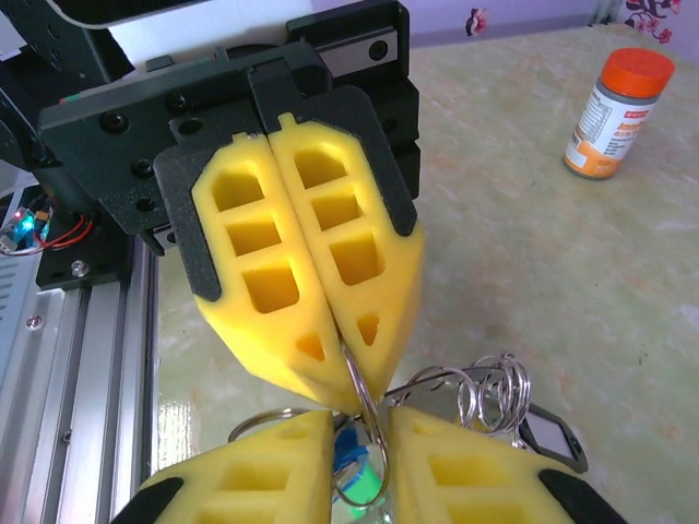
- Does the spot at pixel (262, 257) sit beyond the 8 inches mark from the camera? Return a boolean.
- False
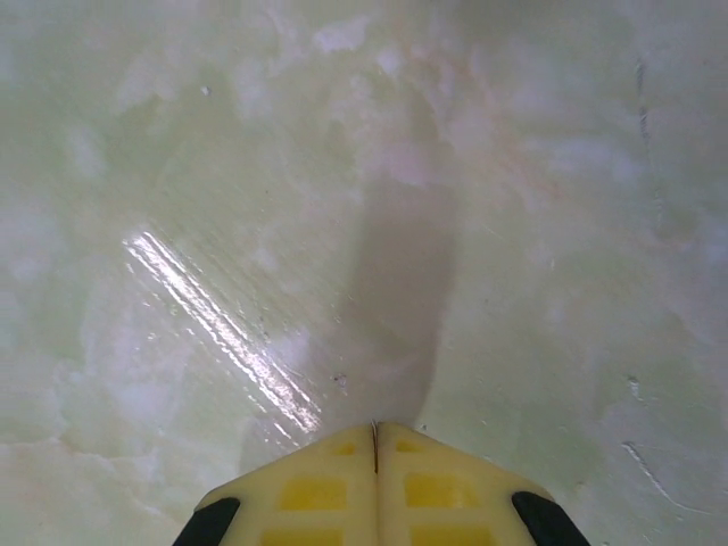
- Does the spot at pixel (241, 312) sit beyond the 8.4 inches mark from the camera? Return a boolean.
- False
